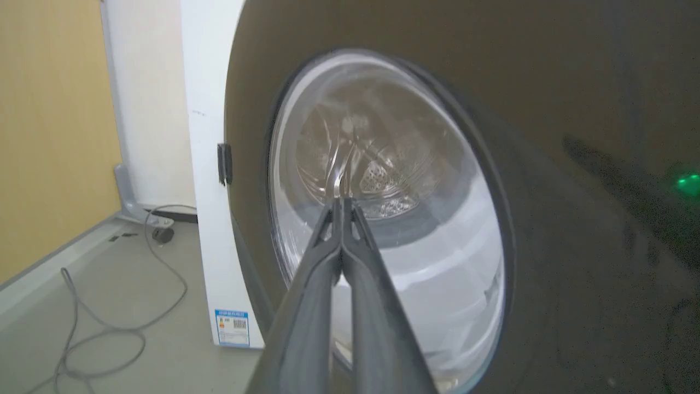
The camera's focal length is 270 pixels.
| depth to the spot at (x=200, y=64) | 14 in |
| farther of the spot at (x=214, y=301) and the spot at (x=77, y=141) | the spot at (x=77, y=141) |
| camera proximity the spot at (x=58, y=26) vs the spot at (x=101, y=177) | the spot at (x=58, y=26) |
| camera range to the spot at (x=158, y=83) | 33 in |
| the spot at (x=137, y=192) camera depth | 39 in |
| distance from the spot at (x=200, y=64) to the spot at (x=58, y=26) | 25 in |
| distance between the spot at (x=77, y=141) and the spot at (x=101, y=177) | 6 in |
